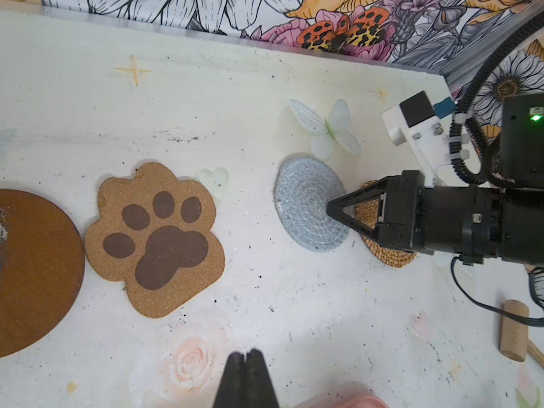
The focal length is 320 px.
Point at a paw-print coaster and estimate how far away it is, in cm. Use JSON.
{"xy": [153, 246], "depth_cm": 27.3}
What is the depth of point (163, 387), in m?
0.25
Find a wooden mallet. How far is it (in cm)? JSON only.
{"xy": [517, 345], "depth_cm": 41.5}
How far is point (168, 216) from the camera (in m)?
0.29
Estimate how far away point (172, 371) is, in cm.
25.5
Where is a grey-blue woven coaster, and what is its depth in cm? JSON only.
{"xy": [309, 183], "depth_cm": 37.4}
